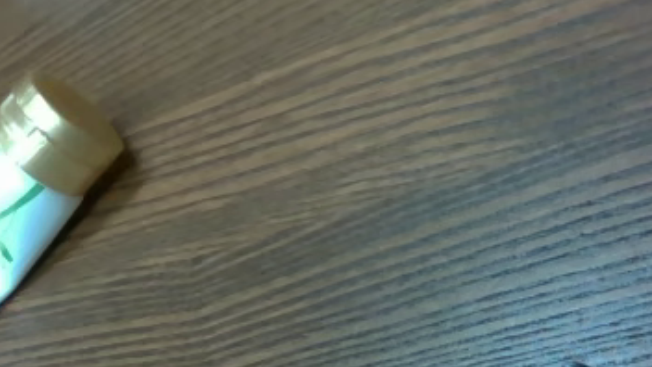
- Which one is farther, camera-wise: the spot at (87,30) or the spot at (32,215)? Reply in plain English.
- The spot at (87,30) is more distant.
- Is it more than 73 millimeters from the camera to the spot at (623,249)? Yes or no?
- Yes
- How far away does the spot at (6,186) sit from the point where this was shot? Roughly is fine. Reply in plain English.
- Looks like 213 millimeters.
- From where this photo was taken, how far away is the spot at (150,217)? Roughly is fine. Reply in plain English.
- About 227 millimeters from the camera.
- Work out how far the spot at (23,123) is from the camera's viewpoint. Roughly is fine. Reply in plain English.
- Roughly 214 millimeters from the viewpoint.
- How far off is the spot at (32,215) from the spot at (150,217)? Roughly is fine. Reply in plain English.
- Just about 46 millimeters.
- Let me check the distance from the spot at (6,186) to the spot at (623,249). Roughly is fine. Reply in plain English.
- That's roughly 201 millimeters.
